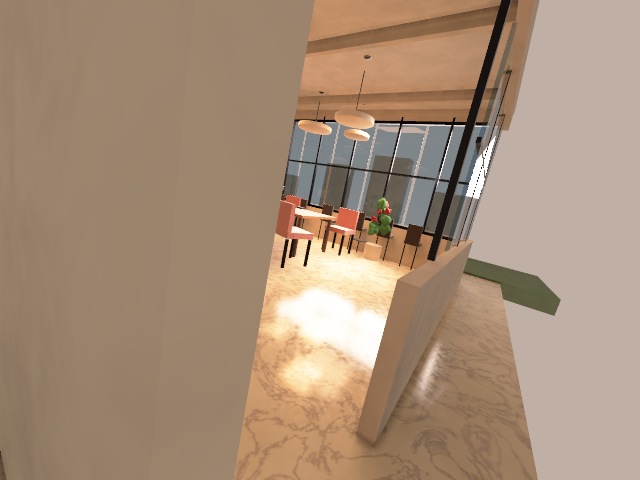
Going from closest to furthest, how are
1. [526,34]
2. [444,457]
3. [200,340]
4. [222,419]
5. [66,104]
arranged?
[200,340], [222,419], [66,104], [444,457], [526,34]

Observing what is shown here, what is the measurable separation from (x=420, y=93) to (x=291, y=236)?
3364 millimetres

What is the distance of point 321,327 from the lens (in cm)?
225.9

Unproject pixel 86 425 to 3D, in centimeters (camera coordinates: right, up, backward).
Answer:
(-28.2, -22.4, -30.5)

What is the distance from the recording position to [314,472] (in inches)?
42.64

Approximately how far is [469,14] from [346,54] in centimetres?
168.9

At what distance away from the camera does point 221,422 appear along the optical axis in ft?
0.871

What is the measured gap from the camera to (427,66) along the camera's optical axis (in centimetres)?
358.5

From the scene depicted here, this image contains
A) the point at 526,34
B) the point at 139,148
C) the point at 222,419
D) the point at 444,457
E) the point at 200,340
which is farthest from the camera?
the point at 526,34

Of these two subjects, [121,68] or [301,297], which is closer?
[121,68]

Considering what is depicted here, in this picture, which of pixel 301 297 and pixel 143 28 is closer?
pixel 143 28

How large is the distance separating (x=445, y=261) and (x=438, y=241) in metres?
0.221

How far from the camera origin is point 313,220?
6696 millimetres

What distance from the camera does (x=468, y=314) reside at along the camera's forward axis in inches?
130.62

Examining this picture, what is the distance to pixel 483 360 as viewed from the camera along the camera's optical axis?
7.417 feet

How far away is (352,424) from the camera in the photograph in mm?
1351

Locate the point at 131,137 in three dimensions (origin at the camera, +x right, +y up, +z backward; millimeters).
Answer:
(-150, 81, -201)

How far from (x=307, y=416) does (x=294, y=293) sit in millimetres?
1572

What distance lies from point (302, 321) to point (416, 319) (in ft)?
4.107

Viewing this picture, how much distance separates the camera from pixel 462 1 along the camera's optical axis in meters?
2.409

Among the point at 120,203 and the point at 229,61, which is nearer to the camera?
the point at 229,61

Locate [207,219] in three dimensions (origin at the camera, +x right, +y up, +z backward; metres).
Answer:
(-0.085, 0.015, -0.190)

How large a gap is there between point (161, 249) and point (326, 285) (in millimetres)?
3198
